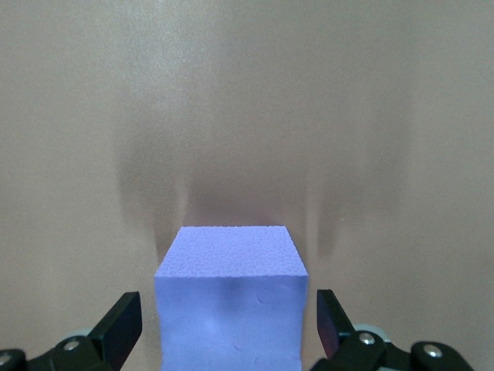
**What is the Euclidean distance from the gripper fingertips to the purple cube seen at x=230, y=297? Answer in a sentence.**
It measures 5cm.

